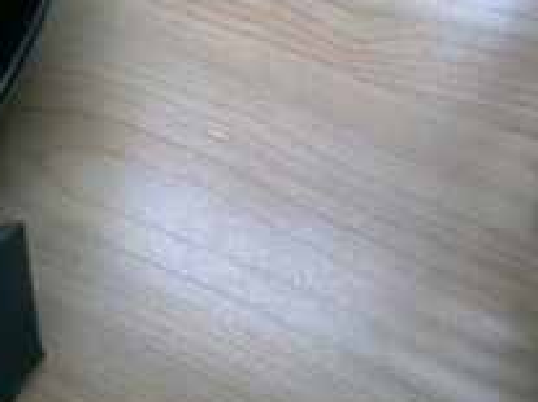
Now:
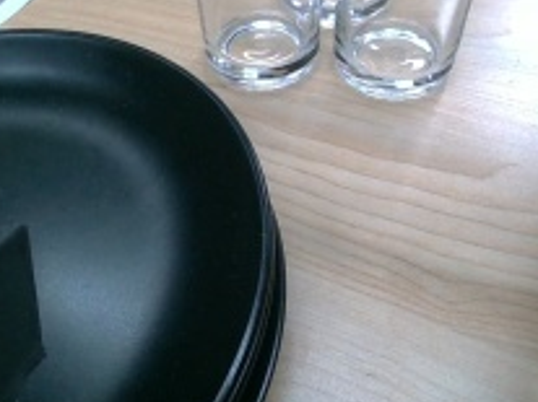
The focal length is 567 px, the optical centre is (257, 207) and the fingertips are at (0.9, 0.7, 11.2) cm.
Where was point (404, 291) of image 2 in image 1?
[287, 25]
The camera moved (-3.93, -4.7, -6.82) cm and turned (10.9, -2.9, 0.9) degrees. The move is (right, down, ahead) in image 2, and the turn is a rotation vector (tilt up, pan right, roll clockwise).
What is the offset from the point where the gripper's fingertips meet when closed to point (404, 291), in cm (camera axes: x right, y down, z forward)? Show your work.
Match in image 1: (287, 25)
Lens distortion: small
Corrected for the turn = (287, 25) rotated by (-10.9, 2.9, -0.9) degrees = (312, 137)
Disparity in y = 137 - 291 = -154 px
Pixels from centre = 137 - 207 = -70 px
Depth = (focal length · move down - pixels from centre · move ahead) / disparity = (567 · (-4.7) - (-70) · (-6.82)) / (-154) = (-2664.9 - 477.4) / (-154) = -3142.3 / (-154) = 20.4 cm
Right of the camera = (x - centre x) · depth / focal length = (404 - 257) · 20.4 / 567 = 5.3 cm
Down from the camera = (y - centre y) · depth / focal length = (291 - 207) · 20.4 / 567 = 3.0 cm
Offset = (right, down, depth) - fingertips = (5.3, 3.0, 20.4) - (0.9, 0.7, 11.2) = (4.4, 2.3, 9.2) cm
Would closing now pinch that exact spot? no
